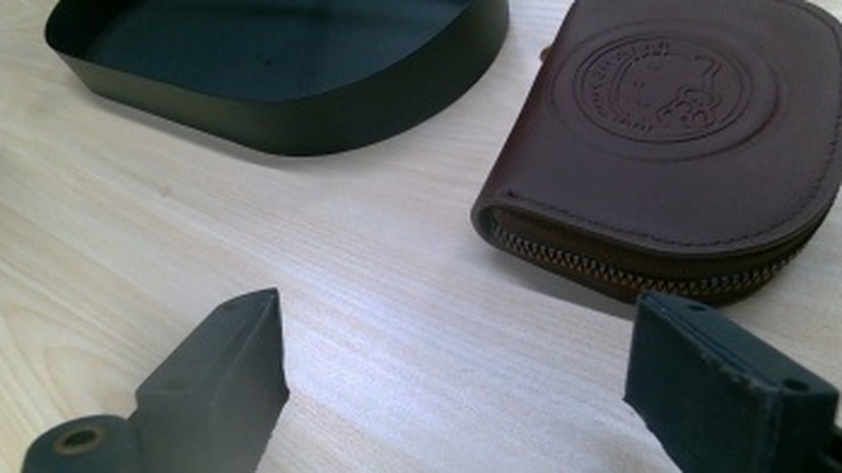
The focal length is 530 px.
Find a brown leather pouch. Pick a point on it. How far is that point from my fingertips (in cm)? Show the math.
Where the fingertips would meet: pixel (450, 319), depth ~ 11.2 cm
Brown leather pouch: pixel (659, 187), depth ~ 13.5 cm
Forward = object depth - fingertip depth = 13.5 - 11.2 = 2.3 cm
Right of the fingertips ~ 5.6 cm
Down from the fingertips ~ -3.3 cm
Straight-line distance = sqrt(forward**2 + right**2 + down**2) = sqrt(2.3**2 + 5.6**2 + (-3.3)**2) = 6.9 cm
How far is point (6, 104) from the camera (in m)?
0.330
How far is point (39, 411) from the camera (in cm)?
18.4
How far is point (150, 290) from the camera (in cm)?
20.4
